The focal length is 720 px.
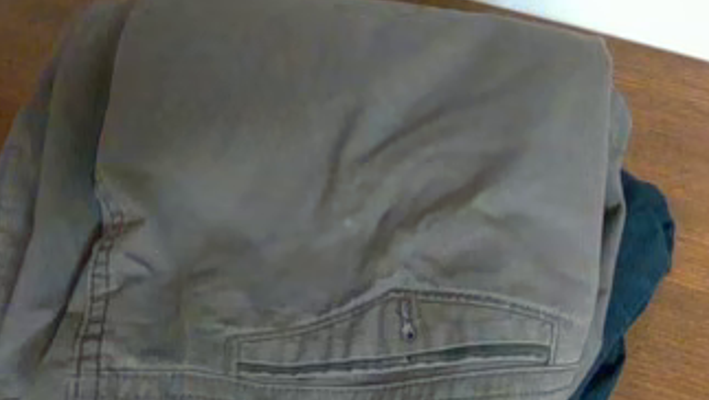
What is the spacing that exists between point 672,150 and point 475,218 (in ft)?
0.612

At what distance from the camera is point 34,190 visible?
313 mm

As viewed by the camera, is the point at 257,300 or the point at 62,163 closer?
the point at 257,300

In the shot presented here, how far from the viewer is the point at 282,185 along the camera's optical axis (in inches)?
11.92

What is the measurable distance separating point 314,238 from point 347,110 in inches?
2.12

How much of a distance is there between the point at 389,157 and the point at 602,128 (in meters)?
0.086

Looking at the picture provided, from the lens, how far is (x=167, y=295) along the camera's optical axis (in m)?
0.286

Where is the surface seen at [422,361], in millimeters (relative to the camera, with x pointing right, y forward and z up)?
(26, 264, -61)

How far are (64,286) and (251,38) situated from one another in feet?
0.417

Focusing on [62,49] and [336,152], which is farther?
[62,49]

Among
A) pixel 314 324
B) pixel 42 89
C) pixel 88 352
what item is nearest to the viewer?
pixel 88 352

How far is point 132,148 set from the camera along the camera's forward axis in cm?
30.8

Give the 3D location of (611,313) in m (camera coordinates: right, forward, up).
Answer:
(0.116, 0.308, -0.051)

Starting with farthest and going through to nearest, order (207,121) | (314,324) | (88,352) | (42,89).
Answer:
(42,89) → (207,121) → (314,324) → (88,352)

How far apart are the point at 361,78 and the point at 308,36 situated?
32 mm

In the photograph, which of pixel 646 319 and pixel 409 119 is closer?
pixel 409 119

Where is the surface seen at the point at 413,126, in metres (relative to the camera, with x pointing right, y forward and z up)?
(0.025, 0.291, 0.029)

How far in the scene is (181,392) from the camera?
0.869 ft

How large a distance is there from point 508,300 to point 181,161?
0.478 ft

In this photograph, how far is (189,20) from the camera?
0.327 metres

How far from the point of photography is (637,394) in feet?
1.096

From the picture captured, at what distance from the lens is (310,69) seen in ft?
1.017

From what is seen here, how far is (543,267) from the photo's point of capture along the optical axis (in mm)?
262
